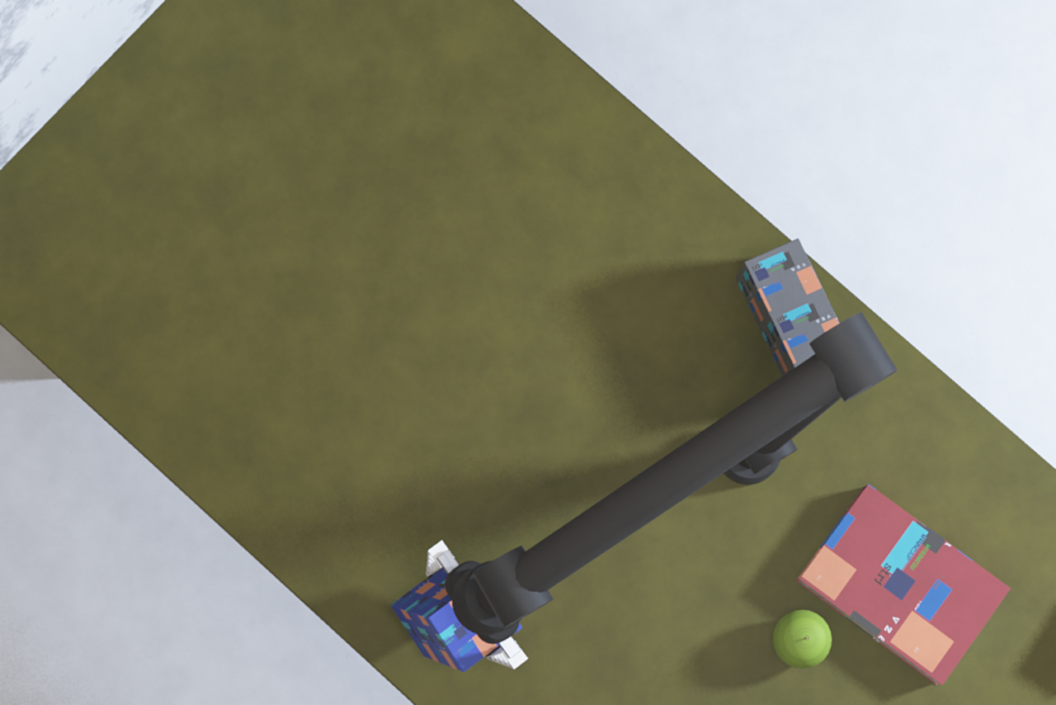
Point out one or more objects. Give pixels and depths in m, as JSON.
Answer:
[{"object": "book", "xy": [903, 584], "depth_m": 2.248}]

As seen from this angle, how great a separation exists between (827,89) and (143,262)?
133.1cm

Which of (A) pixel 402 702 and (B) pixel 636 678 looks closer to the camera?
(B) pixel 636 678

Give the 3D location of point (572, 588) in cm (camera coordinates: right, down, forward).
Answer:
(4.8, 25.5, 227.6)

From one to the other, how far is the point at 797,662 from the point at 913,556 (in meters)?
0.17

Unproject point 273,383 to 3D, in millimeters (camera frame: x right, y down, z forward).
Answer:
(-280, 34, 2311)

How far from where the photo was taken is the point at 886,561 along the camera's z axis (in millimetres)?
2252

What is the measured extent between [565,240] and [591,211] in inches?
1.75

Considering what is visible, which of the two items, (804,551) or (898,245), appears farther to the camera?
(898,245)

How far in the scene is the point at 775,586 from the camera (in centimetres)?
227.8

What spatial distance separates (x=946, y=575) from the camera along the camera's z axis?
88.56 inches

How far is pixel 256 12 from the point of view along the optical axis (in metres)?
2.38

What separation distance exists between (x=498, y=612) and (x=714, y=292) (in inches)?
22.56

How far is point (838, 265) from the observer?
3.22 metres

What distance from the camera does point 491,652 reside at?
2.12 m

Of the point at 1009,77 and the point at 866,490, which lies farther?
the point at 1009,77

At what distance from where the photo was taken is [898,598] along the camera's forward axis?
7.366ft

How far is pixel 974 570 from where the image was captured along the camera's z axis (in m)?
2.25
